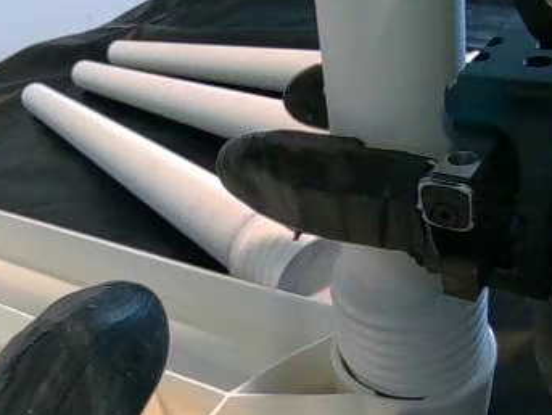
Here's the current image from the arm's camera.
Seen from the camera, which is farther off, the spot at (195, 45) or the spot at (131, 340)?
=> spot at (195, 45)
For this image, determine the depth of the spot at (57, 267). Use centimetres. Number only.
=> 33.1
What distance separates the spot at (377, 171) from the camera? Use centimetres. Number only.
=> 16.1
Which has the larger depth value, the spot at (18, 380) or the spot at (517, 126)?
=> spot at (517, 126)
